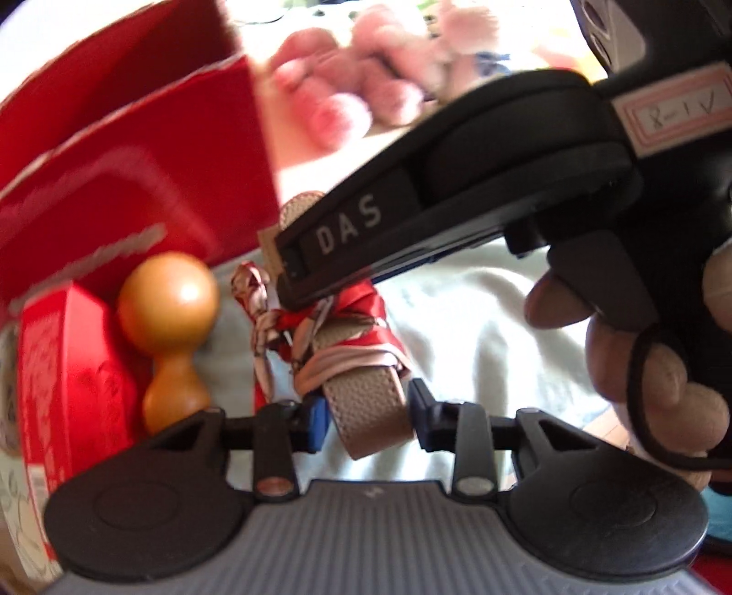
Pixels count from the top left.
1. Camera distance of the tan leather strap seen at (372,409)?
(a) 0.082 metres
(b) 0.056 metres
(c) 0.119 metres
(c) 0.119 metres
2. Camera distance of the pale blanket seen at (481,320)?
(a) 0.466 metres
(b) 0.254 metres
(b) 0.254 metres
3. Camera distance of the red patterned scarf seen at (352,315)?
(a) 0.016 metres
(b) 0.033 metres
(c) 0.132 metres
(d) 0.066 metres
(c) 0.132 metres
4. Camera distance of the spot at (245,478)?
(a) 0.175 metres
(b) 0.383 metres
(c) 0.080 metres
(a) 0.175 metres
